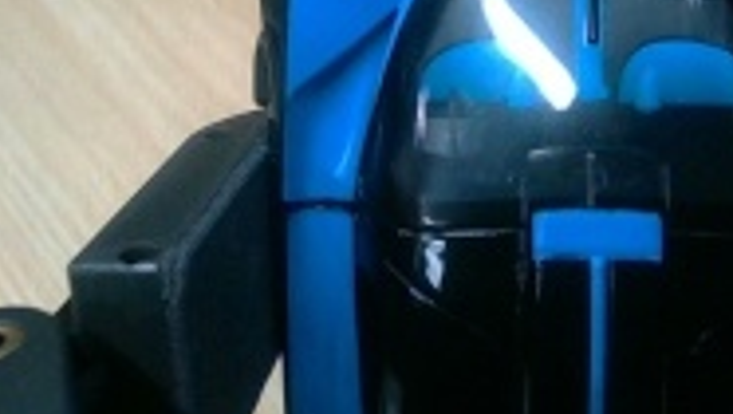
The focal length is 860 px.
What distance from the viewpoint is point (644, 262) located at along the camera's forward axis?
0.07m

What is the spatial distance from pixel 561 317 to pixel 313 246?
24mm

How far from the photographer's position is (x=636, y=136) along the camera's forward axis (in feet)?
0.23

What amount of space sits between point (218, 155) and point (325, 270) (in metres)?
0.01

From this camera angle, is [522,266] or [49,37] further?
[49,37]

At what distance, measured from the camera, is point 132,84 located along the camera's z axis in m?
0.23

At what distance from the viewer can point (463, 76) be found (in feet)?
0.24

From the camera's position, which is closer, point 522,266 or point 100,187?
point 522,266

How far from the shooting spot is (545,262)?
0.229 ft

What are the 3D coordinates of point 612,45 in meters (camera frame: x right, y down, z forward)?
(0.021, -0.014, 0.071)

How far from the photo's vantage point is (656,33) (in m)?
0.07

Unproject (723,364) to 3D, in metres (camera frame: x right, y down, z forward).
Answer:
(0.031, 0.014, 0.072)

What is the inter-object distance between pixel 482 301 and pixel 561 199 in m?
0.01

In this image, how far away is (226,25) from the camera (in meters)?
0.24

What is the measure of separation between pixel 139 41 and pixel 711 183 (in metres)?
0.20

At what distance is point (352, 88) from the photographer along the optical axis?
78mm

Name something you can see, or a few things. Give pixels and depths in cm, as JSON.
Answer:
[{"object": "blue toy car", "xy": [589, 53], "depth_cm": 7.1}]
